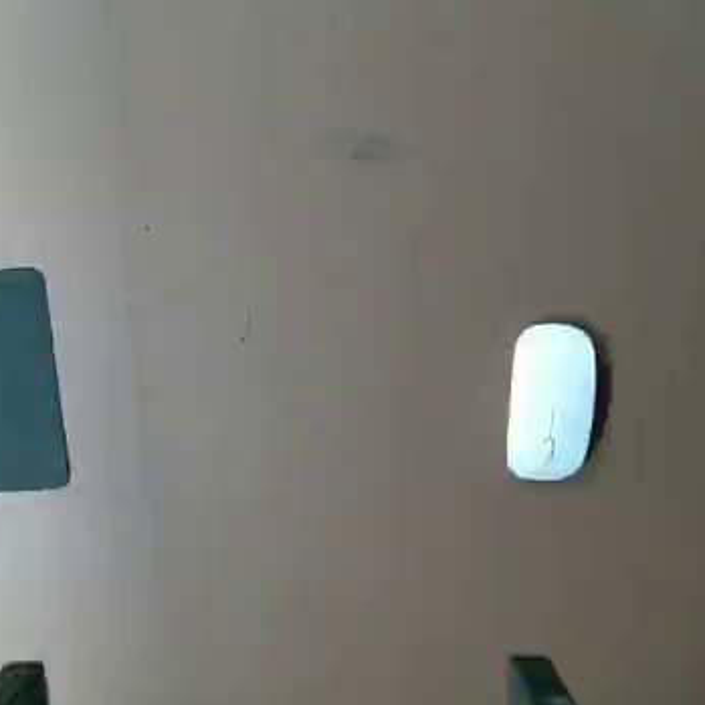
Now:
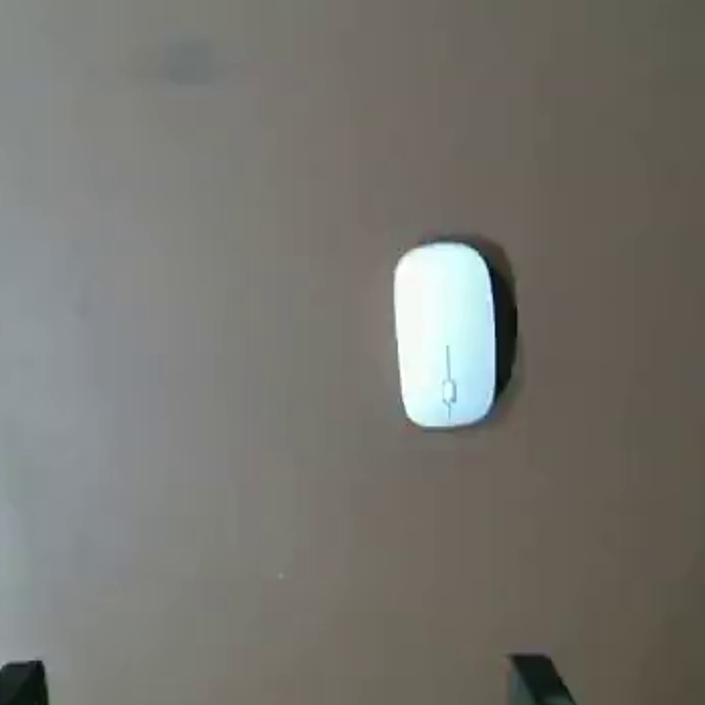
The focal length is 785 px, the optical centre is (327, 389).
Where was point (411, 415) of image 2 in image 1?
[511, 465]
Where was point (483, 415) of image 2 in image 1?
[574, 472]
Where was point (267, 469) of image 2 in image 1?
[377, 498]
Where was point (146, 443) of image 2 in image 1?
[275, 461]
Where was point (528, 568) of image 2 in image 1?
[591, 619]
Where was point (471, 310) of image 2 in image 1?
[576, 382]
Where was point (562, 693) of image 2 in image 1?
on the gripper
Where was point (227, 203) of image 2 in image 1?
[382, 266]
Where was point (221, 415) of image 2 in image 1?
[345, 445]
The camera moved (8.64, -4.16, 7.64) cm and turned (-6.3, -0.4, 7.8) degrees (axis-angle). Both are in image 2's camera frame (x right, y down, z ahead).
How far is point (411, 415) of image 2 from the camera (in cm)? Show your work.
Match in image 1: (511, 465)
Lens distortion: small
Corrected for the turn = (511, 465) rotated by (6.3, 0.4, -7.8) degrees = (519, 353)
Shift in x = 519 − 411 = 108 px
Pixels from centre = 519 − 327 = 192 px
Depth = (focal length × move right − pixels from centre × move ahead) / shift = (785 × 8.64 − 192 × 7.64) / 108 = (6782.4 − 1466.88) / 108 = 5315.52 / 108 = 49.2 cm
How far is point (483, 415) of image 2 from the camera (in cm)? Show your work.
Match in image 1: (574, 472)
Lens distortion: small
Corrected for the turn = (574, 472) rotated by (6.3, 0.4, -7.8) degrees = (582, 351)
Shift in x = 582 − 483 = 99 px
Pixels from centre = 582 − 327 = 255 px
Depth = (focal length × move right − pixels from centre × move ahead) / shift = (785 × 8.64 − 255 × 7.64) / 99 = (6782.4 − 1948.2) / 99 = 4834.2 / 99 = 48.8 cm
